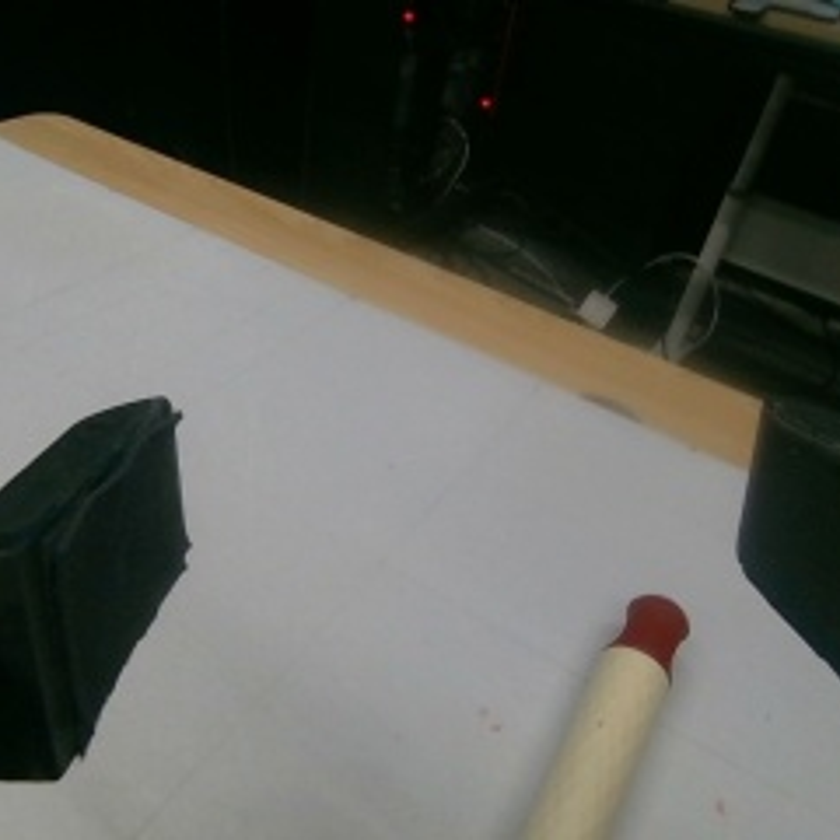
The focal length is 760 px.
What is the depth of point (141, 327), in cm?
39.1
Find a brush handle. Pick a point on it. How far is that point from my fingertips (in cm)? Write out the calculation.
Where the fingertips would meet: at (461, 463), depth ≈ 11.2 cm
Brush handle: at (600, 747), depth ≈ 22.4 cm
Ahead = object depth - fingertip depth = 22.4 - 11.2 = 11.2 cm
Right of the fingertips ≈ 5.0 cm
Down from the fingertips ≈ 9.0 cm
Distance = √(ahead² + right² + down²) = √(11.2² + 5.0² + 9.0²) = 15.2 cm
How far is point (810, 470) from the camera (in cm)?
8.5
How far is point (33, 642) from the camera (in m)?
0.065
